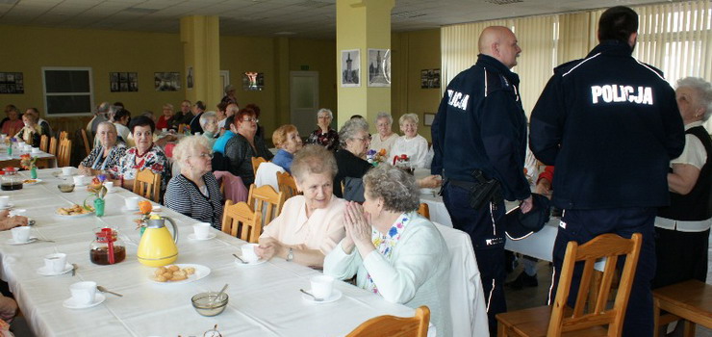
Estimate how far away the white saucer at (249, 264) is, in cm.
245.3
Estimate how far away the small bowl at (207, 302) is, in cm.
189.2
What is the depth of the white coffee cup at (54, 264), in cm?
231.4
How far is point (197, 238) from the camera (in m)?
2.912
